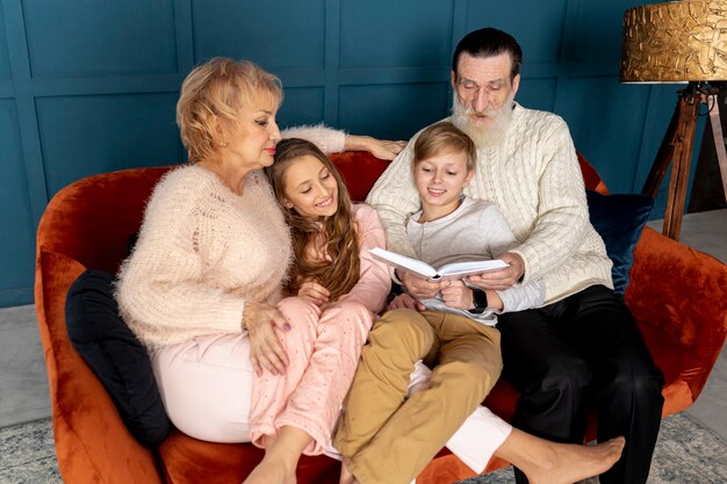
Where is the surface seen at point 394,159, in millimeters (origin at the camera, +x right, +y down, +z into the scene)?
(111, -297, 2268)

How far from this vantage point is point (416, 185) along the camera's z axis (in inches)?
84.4

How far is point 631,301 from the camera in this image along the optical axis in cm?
226

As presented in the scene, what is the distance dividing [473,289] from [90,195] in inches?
45.8

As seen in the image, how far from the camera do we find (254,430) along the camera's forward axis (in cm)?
141

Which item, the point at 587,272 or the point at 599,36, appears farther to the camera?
the point at 599,36

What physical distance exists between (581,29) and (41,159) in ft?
9.96

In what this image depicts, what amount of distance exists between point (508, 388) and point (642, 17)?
67.9 inches

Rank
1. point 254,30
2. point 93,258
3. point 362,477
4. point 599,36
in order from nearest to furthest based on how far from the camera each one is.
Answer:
point 362,477 → point 93,258 → point 254,30 → point 599,36

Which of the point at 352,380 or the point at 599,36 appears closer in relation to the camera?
the point at 352,380

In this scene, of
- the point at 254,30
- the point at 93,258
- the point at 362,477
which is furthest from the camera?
the point at 254,30

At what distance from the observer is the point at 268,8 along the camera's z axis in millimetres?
2959

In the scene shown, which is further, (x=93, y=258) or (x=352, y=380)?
(x=93, y=258)

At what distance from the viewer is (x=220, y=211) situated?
1591 millimetres

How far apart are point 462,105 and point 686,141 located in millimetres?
1268

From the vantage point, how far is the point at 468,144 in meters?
2.03

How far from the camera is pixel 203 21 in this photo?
286 cm

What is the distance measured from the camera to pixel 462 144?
2.01 m

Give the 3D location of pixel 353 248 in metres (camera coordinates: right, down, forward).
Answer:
(-0.03, 0.02, 1.92)

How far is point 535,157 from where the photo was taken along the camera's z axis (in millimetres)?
2090

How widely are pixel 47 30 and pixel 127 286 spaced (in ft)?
5.85

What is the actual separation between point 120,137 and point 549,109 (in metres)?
2.49

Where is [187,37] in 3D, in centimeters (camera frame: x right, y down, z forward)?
(-80, -93, 285)
